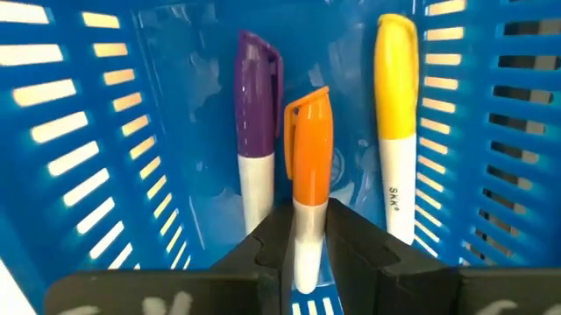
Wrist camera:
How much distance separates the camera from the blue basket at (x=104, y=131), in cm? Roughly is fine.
7 centimeters
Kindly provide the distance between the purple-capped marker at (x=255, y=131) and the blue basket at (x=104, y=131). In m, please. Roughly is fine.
0.04 meters
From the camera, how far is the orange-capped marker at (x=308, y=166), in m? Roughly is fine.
0.09 meters
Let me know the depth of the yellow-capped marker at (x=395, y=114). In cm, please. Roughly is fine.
9 centimeters
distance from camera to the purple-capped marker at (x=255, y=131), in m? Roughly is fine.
0.09 meters
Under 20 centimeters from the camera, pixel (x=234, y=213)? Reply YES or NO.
YES
